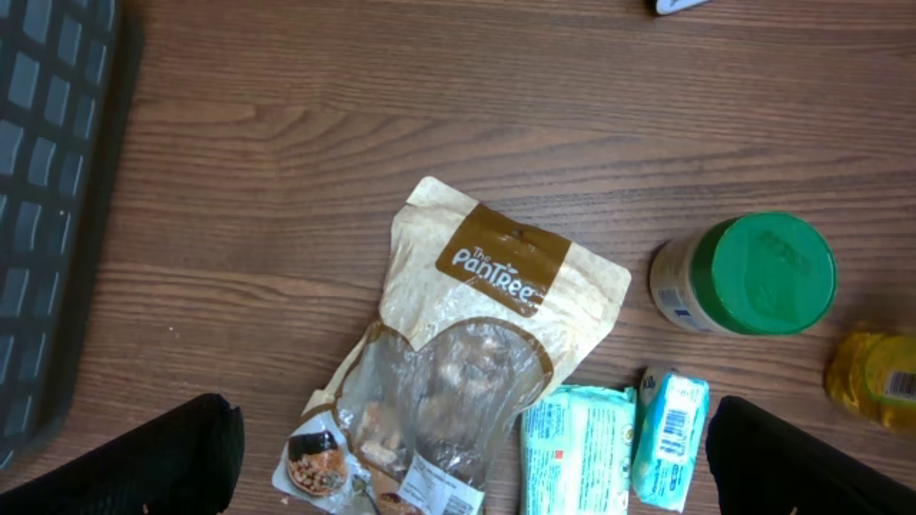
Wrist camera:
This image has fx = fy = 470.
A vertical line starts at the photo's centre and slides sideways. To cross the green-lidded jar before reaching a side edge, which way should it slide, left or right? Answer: right
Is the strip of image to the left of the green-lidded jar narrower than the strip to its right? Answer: no
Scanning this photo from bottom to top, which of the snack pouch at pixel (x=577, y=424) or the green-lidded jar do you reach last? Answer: the green-lidded jar
